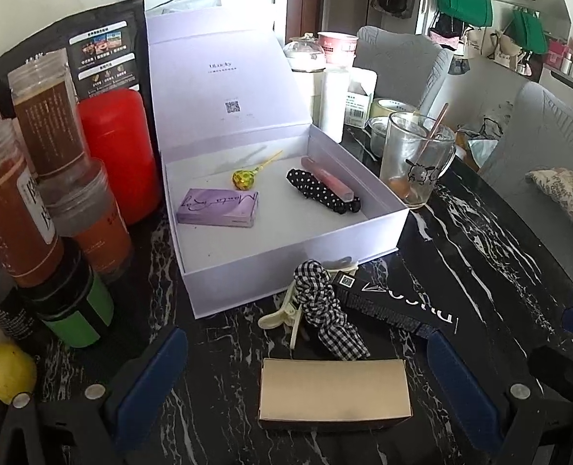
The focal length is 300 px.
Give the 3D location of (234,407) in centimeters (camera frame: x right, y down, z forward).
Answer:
(-4.1, 13.1, 19.6)

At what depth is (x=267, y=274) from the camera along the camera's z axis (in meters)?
0.253

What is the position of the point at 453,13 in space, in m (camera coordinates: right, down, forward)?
(1.018, -1.402, 1.286)

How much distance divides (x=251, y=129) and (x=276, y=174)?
0.240ft

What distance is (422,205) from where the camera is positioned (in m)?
0.382

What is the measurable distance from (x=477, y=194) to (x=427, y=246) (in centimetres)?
18.6

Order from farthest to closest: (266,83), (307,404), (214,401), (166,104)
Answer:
(266,83), (166,104), (214,401), (307,404)

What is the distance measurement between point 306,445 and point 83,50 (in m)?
0.491

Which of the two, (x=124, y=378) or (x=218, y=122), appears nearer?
(x=124, y=378)

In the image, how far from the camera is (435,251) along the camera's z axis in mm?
320

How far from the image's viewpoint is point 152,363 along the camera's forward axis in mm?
84

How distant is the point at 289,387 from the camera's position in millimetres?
174

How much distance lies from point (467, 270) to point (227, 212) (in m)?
0.283

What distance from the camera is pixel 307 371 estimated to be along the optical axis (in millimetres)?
183

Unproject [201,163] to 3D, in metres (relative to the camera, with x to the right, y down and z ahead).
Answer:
(-0.118, -0.096, 0.396)

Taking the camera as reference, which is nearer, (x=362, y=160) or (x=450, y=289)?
(x=450, y=289)

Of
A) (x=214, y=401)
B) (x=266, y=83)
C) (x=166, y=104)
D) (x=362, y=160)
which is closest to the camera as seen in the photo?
(x=214, y=401)

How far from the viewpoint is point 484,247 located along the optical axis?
1.069 feet

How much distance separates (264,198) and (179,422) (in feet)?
0.896

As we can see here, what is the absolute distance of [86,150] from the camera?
226mm

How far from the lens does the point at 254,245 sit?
12.43 inches

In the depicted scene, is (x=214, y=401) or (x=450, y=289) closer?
(x=214, y=401)

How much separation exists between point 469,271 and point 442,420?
18.0 centimetres
